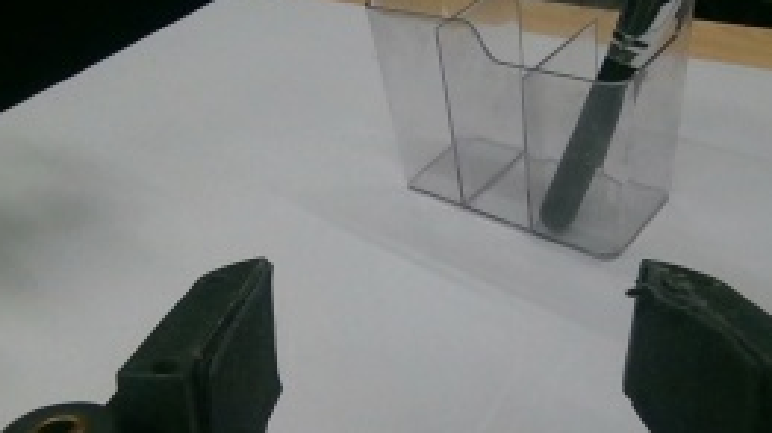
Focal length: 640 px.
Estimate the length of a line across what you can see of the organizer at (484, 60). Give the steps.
Physical size ≈ 13.1 cm
Edges: (388, 86), (678, 122)
Size in pixels = √((678 − 388)² + (122 − 86)²) = 292 px
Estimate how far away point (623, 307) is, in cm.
26.6
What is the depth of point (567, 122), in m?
0.25
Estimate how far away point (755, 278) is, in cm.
26.3
